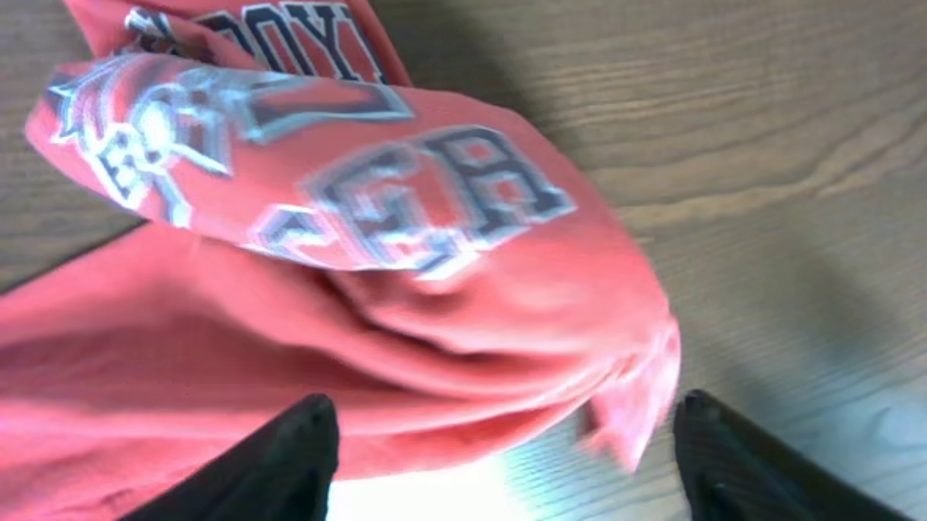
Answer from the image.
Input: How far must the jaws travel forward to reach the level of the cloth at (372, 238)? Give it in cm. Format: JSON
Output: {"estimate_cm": 8.2}
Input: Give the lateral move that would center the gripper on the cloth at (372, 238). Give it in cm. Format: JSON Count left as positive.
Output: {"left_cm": 4.5}
